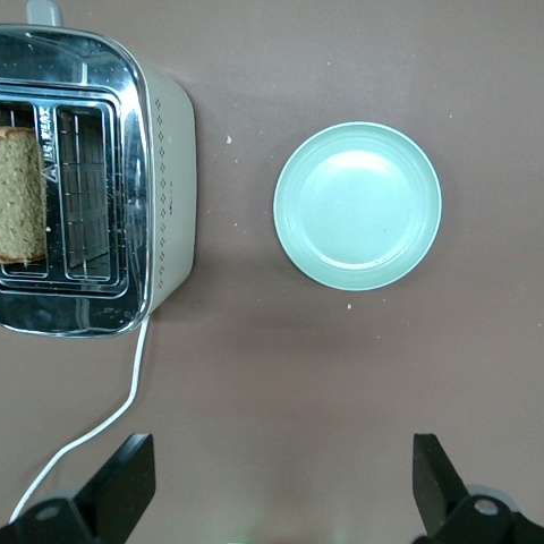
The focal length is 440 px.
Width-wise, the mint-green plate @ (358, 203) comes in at 0.196 m.
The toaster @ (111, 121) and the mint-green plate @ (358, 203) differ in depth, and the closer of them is the toaster.
